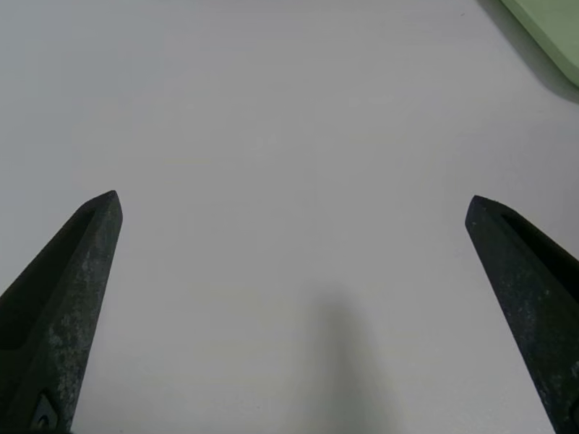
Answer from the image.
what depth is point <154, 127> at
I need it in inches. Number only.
10.1
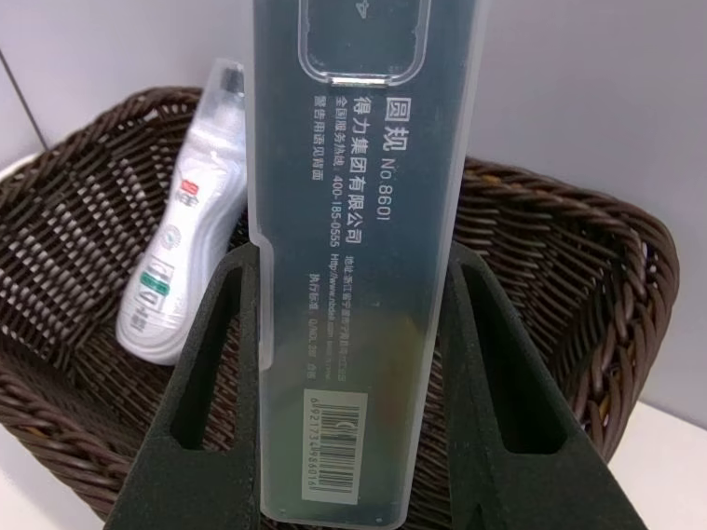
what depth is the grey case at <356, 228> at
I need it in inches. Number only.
4.0
